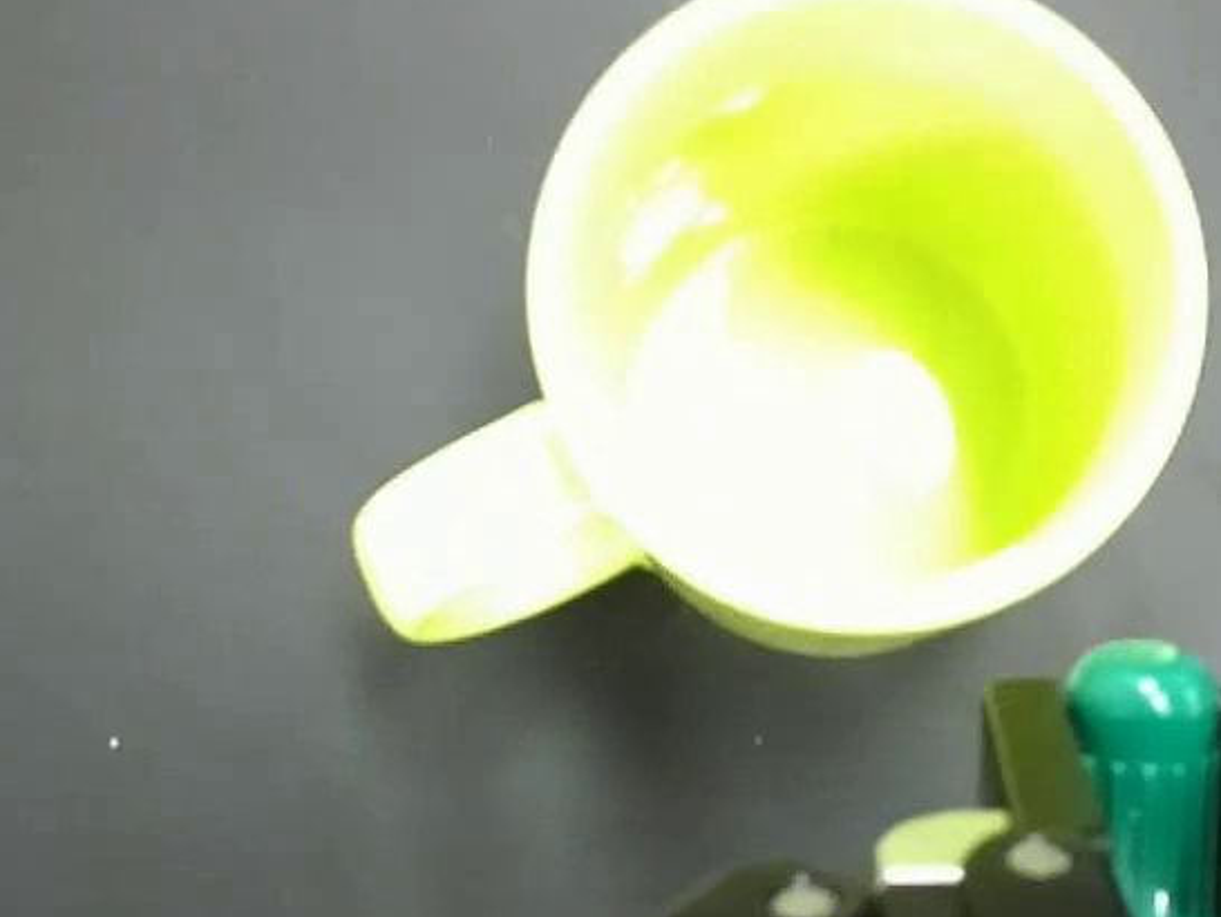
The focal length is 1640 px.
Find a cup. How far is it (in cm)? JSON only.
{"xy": [866, 262], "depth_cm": 29.8}
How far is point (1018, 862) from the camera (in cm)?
12.7
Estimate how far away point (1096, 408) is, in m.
0.24
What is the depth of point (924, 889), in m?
0.13
